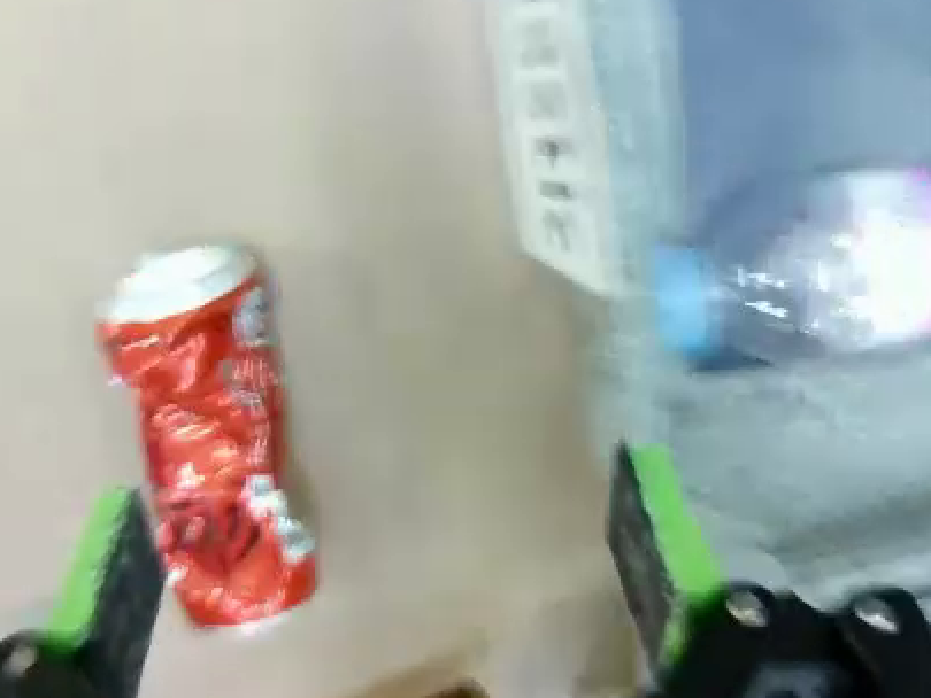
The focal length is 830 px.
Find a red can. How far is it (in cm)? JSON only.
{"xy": [185, 329], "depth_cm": 24.3}
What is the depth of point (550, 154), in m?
0.229
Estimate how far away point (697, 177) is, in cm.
25.0
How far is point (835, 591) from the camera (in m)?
0.190
